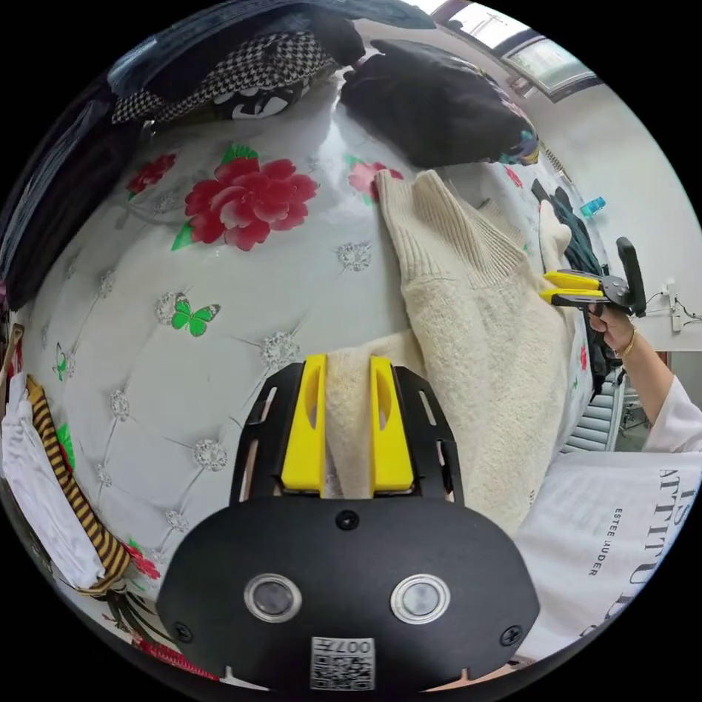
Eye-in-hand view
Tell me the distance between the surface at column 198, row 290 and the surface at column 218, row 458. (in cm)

16.4 centimeters.

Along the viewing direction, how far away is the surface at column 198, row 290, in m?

0.169 meters.

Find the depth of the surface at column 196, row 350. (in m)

0.166 meters.

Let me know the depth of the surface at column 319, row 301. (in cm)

19.8 centimeters.

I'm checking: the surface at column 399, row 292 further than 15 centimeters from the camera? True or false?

True.

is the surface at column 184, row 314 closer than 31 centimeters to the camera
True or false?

True.

